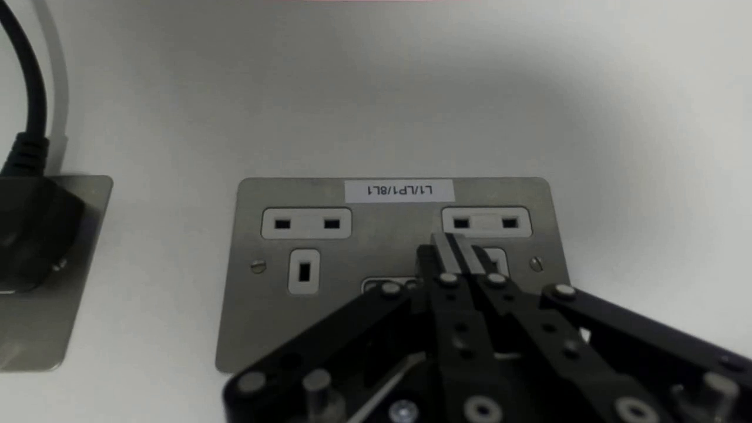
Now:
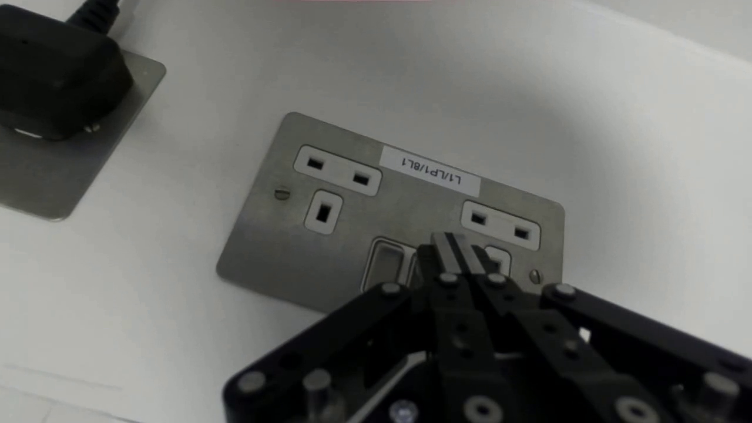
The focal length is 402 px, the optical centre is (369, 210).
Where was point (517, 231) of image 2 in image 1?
[505, 222]
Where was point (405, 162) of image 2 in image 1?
[371, 190]
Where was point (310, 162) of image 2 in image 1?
[277, 224]
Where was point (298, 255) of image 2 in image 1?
[291, 324]
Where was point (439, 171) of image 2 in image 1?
[408, 187]
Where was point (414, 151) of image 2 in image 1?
[377, 175]
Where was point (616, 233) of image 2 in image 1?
[610, 188]
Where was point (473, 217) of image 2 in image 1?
[456, 223]
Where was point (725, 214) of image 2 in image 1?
[722, 127]
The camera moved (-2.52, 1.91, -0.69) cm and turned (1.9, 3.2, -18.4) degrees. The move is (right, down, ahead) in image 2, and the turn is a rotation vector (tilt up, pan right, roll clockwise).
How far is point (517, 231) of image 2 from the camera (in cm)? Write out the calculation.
In image 1: (505, 222)
Lens distortion: small
With the camera's turn undone = (505, 222) rotated by (-1.9, -3.2, 18.4) degrees = (469, 273)
Parallax in x = 469 - 517 = -48 px
Pixels from centre = 469 - 369 = 100 px
Depth = (focal length * move right - pixels from centre * move ahead) / parallax = (402 * (-2.52) - 100 * (-0.69)) / (-48) = (-1013.04 - (-69)) / (-48) = -944.04 / (-48) = 19.7 cm
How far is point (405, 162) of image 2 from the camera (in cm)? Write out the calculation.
In image 1: (371, 190)
Lens distortion: small
With the camera's turn undone = (371, 190) rotated by (-1.9, -3.2, 18.4) degrees = (353, 201)
Parallax in x = 353 - 405 = -52 px
Pixels from centre = 353 - 369 = -16 px
Depth = (focal length * move right - pixels from centre * move ahead) / parallax = (402 * (-2.52) - (-16) * (-0.69)) / (-52) = (-1013.04 - 11.04) / (-52) = -1024.08 / (-52) = 19.7 cm
